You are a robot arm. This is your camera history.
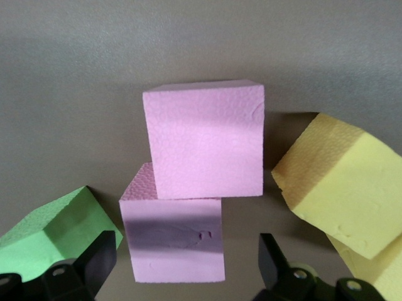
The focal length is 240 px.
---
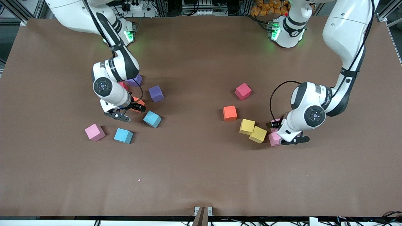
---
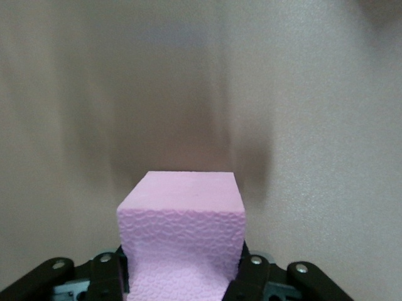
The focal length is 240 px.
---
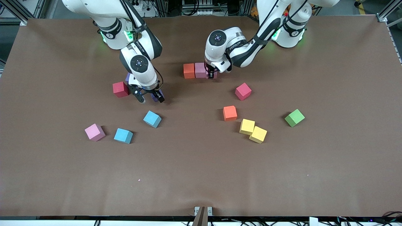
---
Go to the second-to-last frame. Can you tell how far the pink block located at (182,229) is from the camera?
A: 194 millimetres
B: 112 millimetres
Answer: B
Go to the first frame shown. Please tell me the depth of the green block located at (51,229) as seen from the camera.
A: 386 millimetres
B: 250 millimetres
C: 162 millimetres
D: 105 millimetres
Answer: C
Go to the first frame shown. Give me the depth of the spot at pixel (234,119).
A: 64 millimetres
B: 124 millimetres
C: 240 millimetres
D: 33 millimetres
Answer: B
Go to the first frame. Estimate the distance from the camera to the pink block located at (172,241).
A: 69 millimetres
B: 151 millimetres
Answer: B
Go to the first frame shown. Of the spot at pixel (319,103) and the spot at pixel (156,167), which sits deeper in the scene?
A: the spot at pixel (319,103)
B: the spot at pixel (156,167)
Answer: A
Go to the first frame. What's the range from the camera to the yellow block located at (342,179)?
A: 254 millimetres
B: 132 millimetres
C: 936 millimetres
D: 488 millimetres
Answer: B
